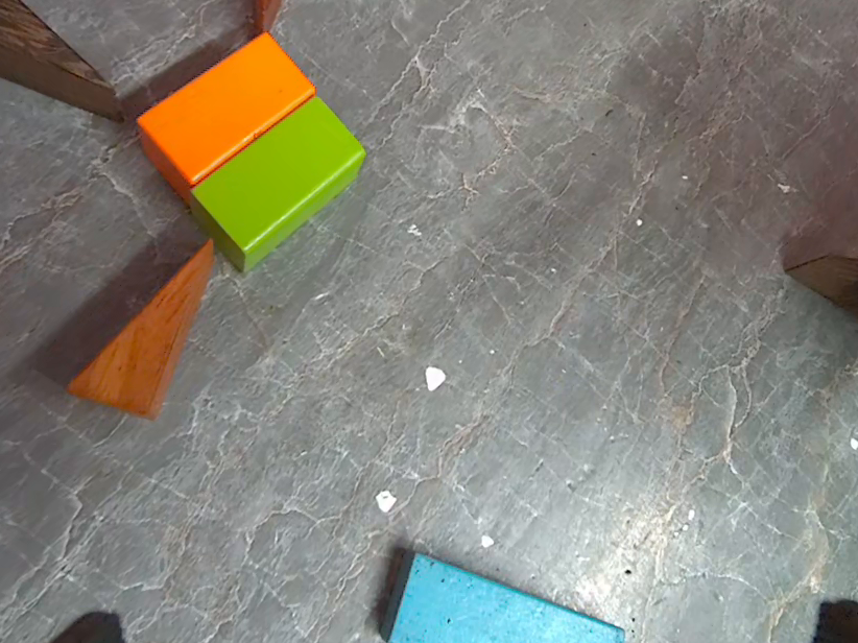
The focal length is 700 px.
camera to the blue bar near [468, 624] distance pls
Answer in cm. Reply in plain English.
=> The blue bar near [468, 624] has a depth from the camera of 25.5cm.
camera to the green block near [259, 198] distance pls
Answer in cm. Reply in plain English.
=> The green block near [259, 198] has a depth from the camera of 25.7cm.
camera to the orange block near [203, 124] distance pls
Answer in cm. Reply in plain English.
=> The orange block near [203, 124] has a depth from the camera of 25.8cm.
